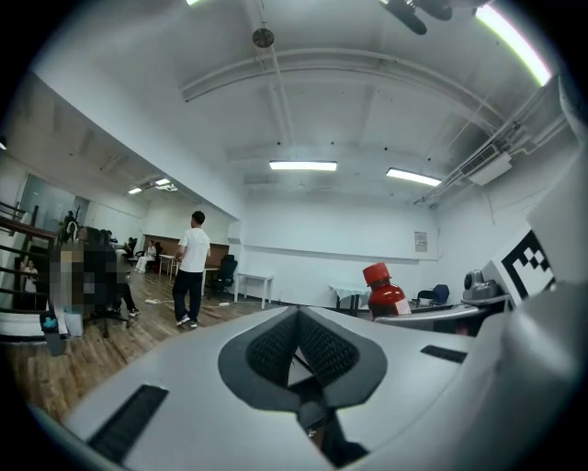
Tell me by how much pixel (224, 304) is farther from the camera than pixel (375, 129). Give it in m. Return JSON.
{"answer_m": 0.87}
What's the camera depth reading for pixel (339, 309)? Give it in m. Return JSON.
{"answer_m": 3.39}
How far is pixel (190, 324) from where the picture was taken? Give it in m. Return JSON.
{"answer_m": 1.72}
